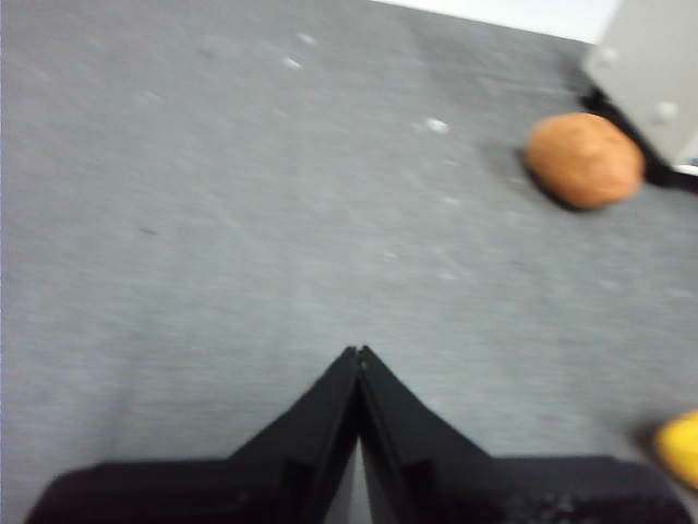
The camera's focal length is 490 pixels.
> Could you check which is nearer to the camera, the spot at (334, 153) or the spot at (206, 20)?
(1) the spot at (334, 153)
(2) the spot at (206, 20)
1
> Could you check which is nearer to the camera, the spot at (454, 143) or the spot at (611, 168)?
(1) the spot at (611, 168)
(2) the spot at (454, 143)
1
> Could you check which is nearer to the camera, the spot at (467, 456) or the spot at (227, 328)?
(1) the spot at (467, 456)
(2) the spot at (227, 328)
1
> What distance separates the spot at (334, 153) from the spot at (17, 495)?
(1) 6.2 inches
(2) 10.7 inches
2
